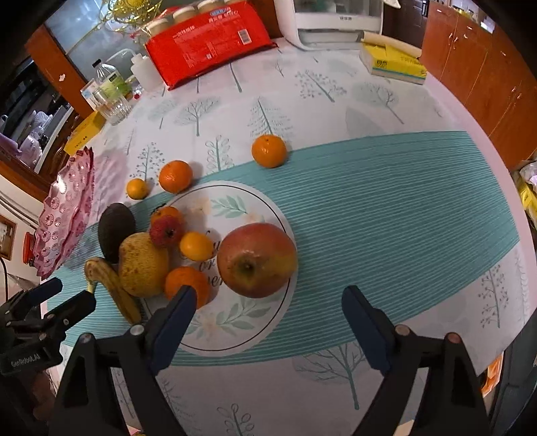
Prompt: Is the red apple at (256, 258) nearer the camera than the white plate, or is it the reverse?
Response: The red apple.

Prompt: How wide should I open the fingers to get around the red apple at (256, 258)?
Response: 6.5 centimetres.

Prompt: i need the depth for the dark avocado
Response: 20.8 centimetres.

